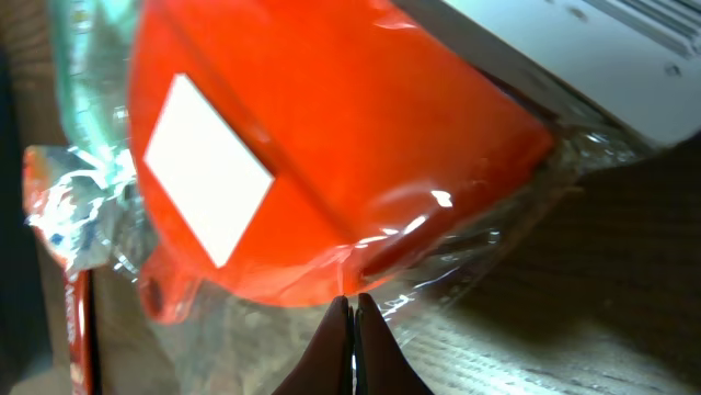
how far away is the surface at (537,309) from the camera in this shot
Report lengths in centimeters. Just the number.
9.0

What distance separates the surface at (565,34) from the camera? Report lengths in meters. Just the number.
0.076

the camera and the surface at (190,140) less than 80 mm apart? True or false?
False

